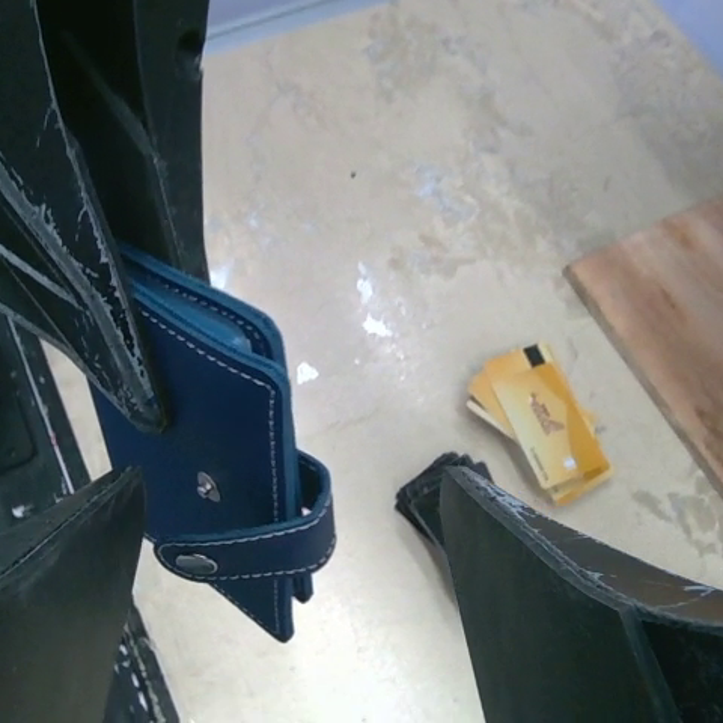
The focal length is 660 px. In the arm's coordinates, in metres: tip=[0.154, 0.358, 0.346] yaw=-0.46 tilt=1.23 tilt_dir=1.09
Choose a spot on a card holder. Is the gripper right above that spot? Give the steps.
Card holder: at (238, 488)
Spot straight below the gripper: (293, 486)
Error right in the picture ≈ -0.013 m
Error up in the picture ≈ 0.000 m
Picture right, in the arm's axes = (cos(yaw), sin(yaw)) = (cos(-0.46), sin(-0.46)) = (0.896, -0.444)
Picture up, in the arm's axes = (-sin(yaw), cos(yaw)) = (0.444, 0.896)
Move = error right × picture right + error up × picture up = -0.013 × (0.896, -0.444) + 0.000 × (0.444, 0.896) = (-0.012, 0.006) m
Goal = tip + move = (0.154, 0.358) + (-0.012, 0.006) = (0.142, 0.364) m
Length of the move = √((-0.012)² + 0.006²) = 0.013 m
Lined up (within 0.02 m)? 0.013 < 0.02, so yes
